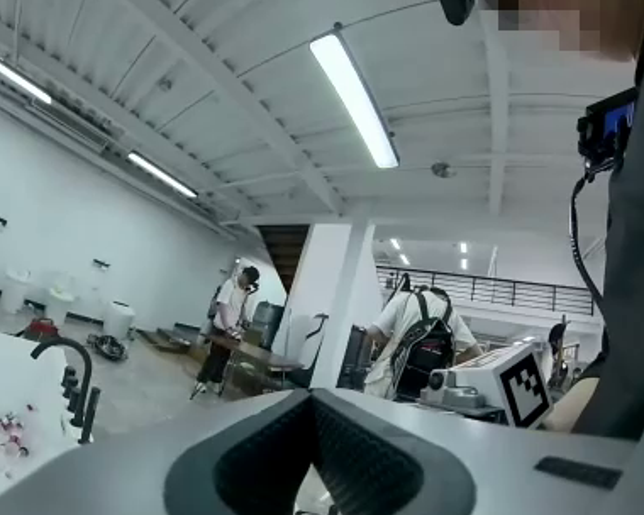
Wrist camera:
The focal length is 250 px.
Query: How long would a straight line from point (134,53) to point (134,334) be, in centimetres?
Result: I'd say 423.1 centimetres.
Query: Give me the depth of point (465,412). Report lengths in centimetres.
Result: It's 16.9 centimetres away.
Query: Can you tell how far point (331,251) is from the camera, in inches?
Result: Point (331,251) sits about 162.7 inches away.
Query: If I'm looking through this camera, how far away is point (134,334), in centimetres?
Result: Its depth is about 378.6 centimetres.
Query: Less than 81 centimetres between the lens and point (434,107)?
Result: nope
